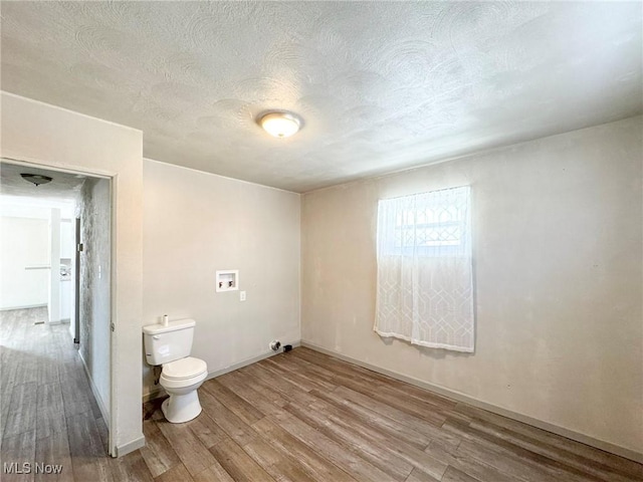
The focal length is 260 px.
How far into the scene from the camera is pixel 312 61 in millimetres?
1302

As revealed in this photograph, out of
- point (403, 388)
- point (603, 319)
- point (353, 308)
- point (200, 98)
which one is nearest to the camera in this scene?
point (200, 98)

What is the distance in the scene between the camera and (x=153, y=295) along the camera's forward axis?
8.86 feet

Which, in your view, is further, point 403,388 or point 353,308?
point 353,308

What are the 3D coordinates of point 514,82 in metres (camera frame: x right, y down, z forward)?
(1.09, -0.89, 1.49)

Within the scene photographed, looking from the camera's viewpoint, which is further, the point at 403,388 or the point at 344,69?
the point at 403,388

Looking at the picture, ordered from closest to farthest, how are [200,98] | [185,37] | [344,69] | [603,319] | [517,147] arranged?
[185,37]
[344,69]
[200,98]
[603,319]
[517,147]

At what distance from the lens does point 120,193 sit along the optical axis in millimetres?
1954

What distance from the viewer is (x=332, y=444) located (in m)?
2.05

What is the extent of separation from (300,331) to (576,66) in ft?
13.3

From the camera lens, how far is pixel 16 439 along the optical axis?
204 cm

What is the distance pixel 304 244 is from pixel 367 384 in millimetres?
2134

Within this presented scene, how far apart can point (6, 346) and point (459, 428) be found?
619cm

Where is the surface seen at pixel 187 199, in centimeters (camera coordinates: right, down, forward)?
(-152, -47, 299)

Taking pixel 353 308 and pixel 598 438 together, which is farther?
pixel 353 308

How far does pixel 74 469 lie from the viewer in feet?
5.85

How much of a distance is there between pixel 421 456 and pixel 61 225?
828cm

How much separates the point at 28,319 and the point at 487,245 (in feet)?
28.4

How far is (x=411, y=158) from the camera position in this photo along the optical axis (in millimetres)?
2713

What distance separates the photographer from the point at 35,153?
1638 millimetres

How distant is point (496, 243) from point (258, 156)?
2.42m

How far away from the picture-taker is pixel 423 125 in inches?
78.5

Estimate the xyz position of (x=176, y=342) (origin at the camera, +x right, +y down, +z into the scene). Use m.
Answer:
(-1.46, 1.02, 2.64)
